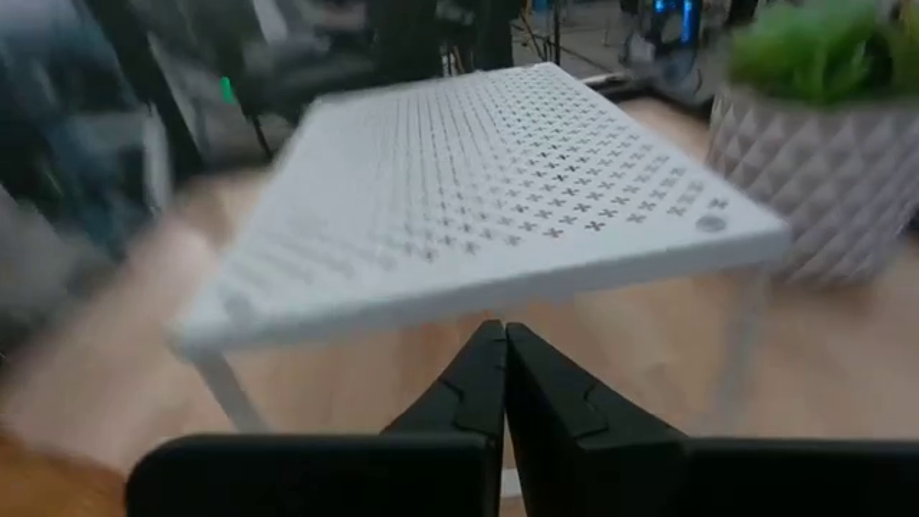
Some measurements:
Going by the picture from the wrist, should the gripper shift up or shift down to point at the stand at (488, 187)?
Up
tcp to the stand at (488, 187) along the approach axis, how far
Approximately 12.4 cm
